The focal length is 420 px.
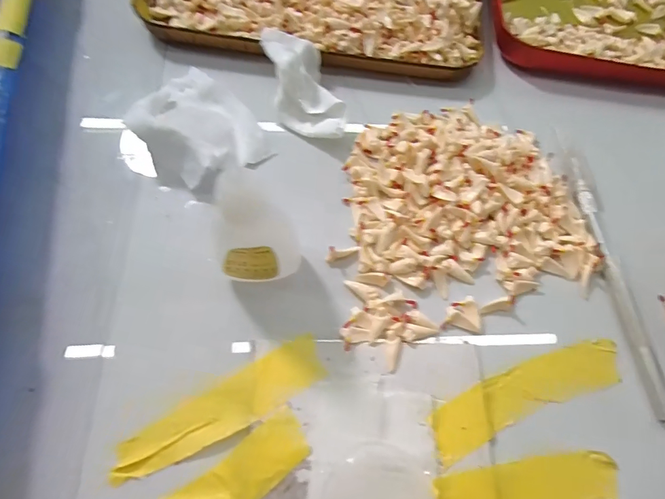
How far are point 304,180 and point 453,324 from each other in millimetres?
104

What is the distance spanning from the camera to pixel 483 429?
16.3 centimetres

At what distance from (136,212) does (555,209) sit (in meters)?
0.205

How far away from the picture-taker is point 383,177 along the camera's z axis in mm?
207

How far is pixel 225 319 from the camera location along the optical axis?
0.182 meters

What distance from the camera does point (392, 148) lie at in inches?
8.45

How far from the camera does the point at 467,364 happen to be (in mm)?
174

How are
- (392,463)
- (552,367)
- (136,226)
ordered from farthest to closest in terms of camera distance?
(136,226)
(552,367)
(392,463)

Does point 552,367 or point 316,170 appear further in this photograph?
point 316,170

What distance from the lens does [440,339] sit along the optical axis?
0.592 ft

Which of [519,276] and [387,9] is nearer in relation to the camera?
[519,276]

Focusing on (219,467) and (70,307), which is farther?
(70,307)

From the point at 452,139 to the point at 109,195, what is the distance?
17.0 cm

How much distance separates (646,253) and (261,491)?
0.687 feet

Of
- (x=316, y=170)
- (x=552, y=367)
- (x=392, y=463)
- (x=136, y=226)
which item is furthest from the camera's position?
(x=316, y=170)

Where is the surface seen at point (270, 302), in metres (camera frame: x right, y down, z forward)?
(-0.027, 0.023, 0.186)

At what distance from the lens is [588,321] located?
7.28 inches

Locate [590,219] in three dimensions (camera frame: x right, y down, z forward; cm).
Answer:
(13.0, -1.5, 20.0)

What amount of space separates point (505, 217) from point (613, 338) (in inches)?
2.89

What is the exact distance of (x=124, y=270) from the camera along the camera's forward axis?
19.1 cm

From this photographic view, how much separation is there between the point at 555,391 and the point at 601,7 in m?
0.263

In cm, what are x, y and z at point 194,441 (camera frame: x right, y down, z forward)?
(-5.1, 7.2, 16.1)

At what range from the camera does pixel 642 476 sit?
159mm
